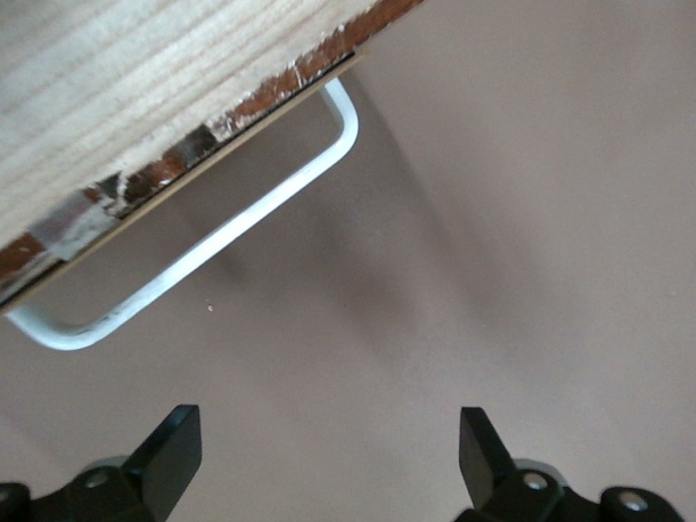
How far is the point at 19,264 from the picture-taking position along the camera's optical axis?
15.4cm

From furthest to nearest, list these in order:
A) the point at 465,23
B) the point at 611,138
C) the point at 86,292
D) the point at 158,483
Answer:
the point at 611,138 → the point at 465,23 → the point at 86,292 → the point at 158,483

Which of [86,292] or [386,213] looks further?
[386,213]

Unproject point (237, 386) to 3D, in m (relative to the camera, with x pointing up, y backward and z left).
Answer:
(-0.101, -0.354, 0.088)

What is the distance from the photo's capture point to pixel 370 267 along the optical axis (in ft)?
1.22

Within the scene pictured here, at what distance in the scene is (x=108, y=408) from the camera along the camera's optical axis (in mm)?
331

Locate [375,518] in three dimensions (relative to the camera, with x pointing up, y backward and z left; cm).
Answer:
(-23.6, -40.0, -2.5)

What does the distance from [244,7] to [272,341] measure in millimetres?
236

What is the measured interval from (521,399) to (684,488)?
27.0 cm

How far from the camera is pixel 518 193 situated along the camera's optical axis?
400mm

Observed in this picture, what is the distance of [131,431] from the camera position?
33.7 centimetres

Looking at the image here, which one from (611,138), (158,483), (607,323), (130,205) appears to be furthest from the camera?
(607,323)

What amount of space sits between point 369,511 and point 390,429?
0.08 metres

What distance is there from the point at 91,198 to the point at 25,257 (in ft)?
0.10

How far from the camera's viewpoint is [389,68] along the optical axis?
0.35 metres

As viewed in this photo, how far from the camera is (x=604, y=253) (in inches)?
17.06

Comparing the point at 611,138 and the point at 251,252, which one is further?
the point at 611,138

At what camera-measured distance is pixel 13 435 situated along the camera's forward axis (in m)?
0.32

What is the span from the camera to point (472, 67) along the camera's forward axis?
37.3 centimetres

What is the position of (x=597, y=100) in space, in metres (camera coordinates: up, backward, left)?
(0.151, -0.409, -0.235)

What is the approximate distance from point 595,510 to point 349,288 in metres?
0.28

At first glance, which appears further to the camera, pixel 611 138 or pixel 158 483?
pixel 611 138

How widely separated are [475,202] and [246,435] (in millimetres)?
278
